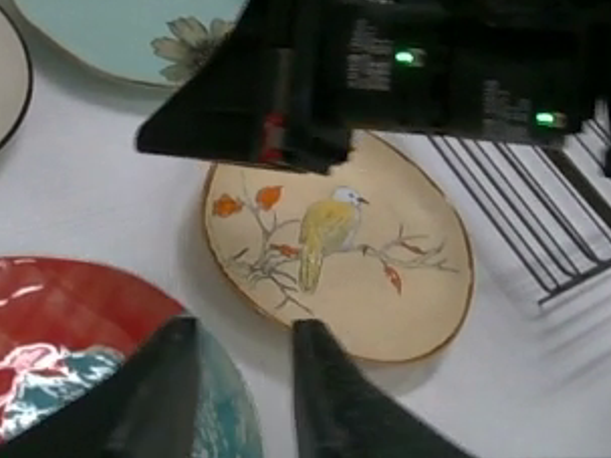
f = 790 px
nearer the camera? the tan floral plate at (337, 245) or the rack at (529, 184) tan floral plate
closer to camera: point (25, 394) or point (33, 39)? point (25, 394)
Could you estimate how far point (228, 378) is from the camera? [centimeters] 42.3
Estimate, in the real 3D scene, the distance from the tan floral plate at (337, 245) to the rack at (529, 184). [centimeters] 22.1
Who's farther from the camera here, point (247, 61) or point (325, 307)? point (325, 307)
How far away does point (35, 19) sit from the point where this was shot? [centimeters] 52.9
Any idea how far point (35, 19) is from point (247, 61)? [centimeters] 24.1
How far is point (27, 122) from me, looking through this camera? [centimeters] 49.6
